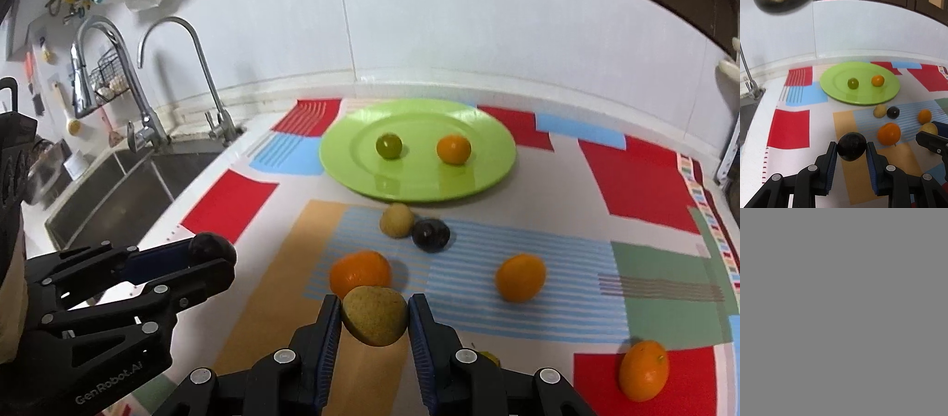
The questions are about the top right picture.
What is the distance between the camera and the dark fruit near (851, 146), in millimetres? Roughly is fine. Say it as you would aloud.

one hundred five millimetres

quick check: the spot at pixel (840, 164) or the green plate near (833, 90) closer to cam?

the spot at pixel (840, 164)

What's the distance to the spot at pixel (803, 121) from the camera position, in millimetres? Roughly is fine. Say it as you would aloud.

two hundred forty-one millimetres

